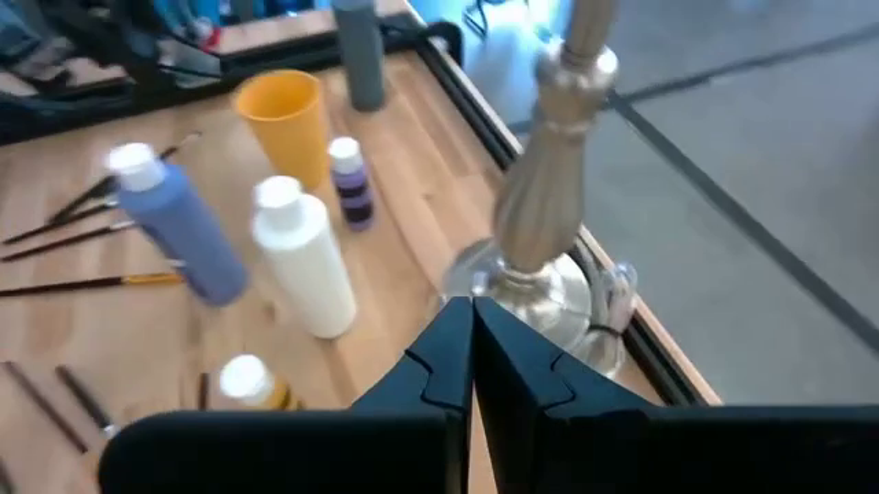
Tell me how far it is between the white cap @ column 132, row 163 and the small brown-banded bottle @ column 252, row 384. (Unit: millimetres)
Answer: My estimate is 169 millimetres.
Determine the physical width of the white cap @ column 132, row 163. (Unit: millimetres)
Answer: 29 millimetres
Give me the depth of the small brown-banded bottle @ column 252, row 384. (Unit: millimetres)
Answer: Approximately 268 millimetres.
